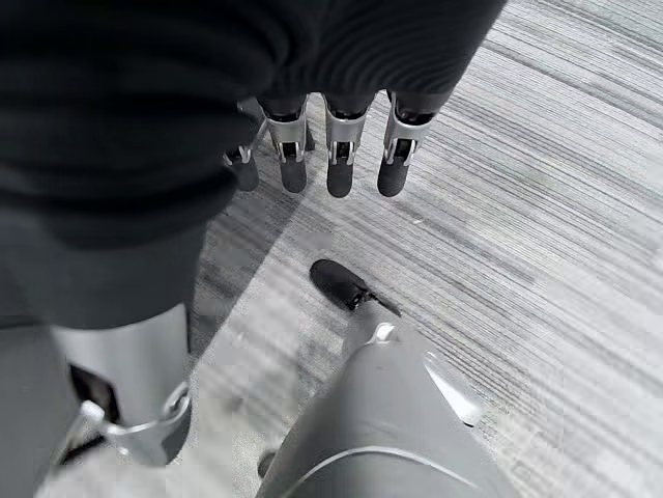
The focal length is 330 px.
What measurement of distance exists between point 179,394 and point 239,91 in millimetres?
73

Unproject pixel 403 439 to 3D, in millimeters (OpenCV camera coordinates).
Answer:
(36, 71, 135)

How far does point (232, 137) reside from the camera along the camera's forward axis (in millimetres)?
65

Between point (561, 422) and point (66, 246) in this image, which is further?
point (561, 422)

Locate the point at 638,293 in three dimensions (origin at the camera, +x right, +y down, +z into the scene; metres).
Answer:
(0.510, 0.043, 0.511)

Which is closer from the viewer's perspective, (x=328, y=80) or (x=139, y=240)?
(x=139, y=240)

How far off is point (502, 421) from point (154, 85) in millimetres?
641

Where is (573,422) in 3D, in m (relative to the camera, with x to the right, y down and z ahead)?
(0.402, 0.245, 0.508)

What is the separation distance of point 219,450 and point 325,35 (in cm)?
68.4

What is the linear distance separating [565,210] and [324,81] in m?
0.61

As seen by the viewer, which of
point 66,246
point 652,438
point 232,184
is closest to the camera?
point 66,246

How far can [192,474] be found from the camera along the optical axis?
60.7cm

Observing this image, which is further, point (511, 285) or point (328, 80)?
point (511, 285)

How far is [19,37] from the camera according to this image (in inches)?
1.48

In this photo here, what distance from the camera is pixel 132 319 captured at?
2.47 inches

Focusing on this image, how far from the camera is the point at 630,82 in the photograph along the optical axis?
544 millimetres

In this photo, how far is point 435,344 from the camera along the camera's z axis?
0.56 meters

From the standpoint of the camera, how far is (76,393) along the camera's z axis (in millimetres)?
73

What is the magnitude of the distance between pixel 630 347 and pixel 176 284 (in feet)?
2.27

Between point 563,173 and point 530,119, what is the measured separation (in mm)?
109

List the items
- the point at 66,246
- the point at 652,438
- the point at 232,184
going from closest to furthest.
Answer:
the point at 66,246
the point at 232,184
the point at 652,438

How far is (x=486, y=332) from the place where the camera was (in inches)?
21.41

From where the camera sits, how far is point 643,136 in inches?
20.97
